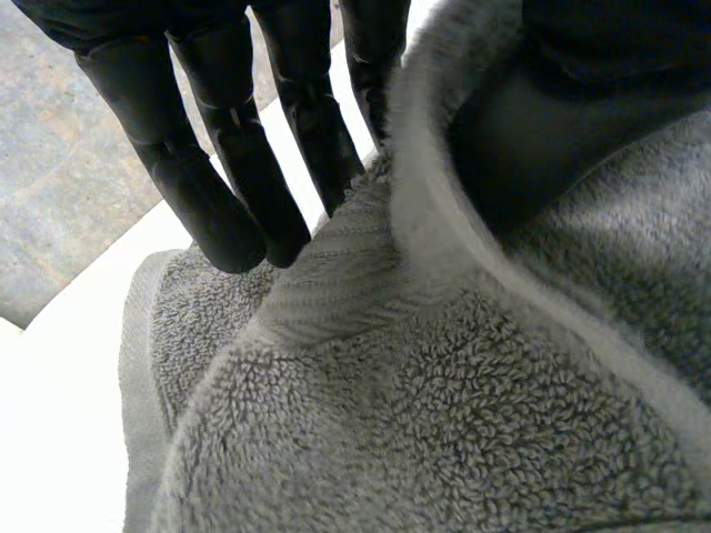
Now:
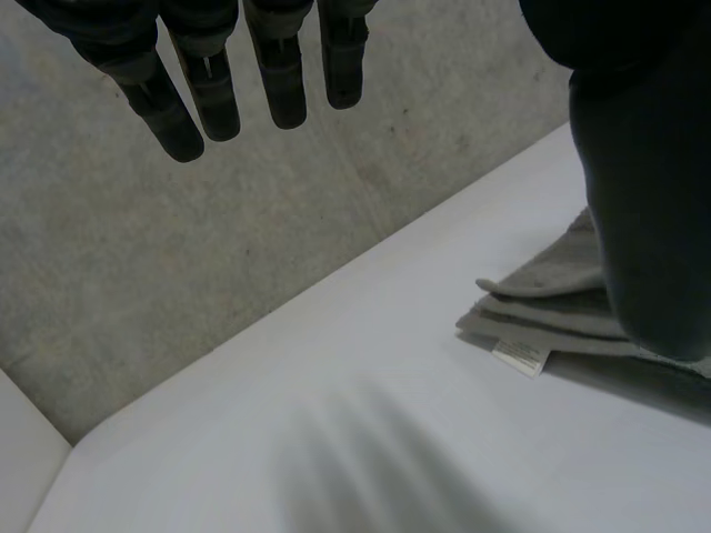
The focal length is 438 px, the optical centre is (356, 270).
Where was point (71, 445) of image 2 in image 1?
[23, 329]
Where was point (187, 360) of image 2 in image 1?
[118, 232]
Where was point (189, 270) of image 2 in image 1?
[90, 133]
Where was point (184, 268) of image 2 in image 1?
[84, 131]
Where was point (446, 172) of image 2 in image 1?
out of view
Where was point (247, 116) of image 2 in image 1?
out of view
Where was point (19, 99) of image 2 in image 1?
out of view
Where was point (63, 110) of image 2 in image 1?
out of view
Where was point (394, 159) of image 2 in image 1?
out of view
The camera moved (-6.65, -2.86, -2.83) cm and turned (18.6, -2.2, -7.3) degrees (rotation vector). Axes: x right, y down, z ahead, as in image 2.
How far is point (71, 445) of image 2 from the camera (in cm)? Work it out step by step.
Same point in image 1: (23, 329)
Lens distortion: small
Without the rotation = (23, 329) rotated by (-18.6, 2.2, 7.3) degrees = (8, 435)
Disparity in x = 8 - 71 = -63 px
Pixels from centre = 8 - 356 = -348 px
Depth = (focal length * move right - pixels from centre * move ahead) / disparity = (438 * (-6.65) - (-348) * (-2.83)) / (-63) = (-2912.7 - 984.84) / (-63) = -3897.54 / (-63) = 61.9 cm
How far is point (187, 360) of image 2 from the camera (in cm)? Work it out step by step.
Same point in image 1: (118, 232)
Lens distortion: small
Without the rotation = (118, 232) rotated by (-18.6, 2.2, 7.3) degrees = (134, 346)
Disparity in x = 134 - 187 = -53 px
Pixels from centre = 134 - 356 = -222 px
Depth = (focal length * move right - pixels from centre * move ahead) / disparity = (438 * (-6.65) - (-222) * (-2.83)) / (-53) = (-2912.7 - 628.26) / (-53) = -3540.96 / (-53) = 66.8 cm
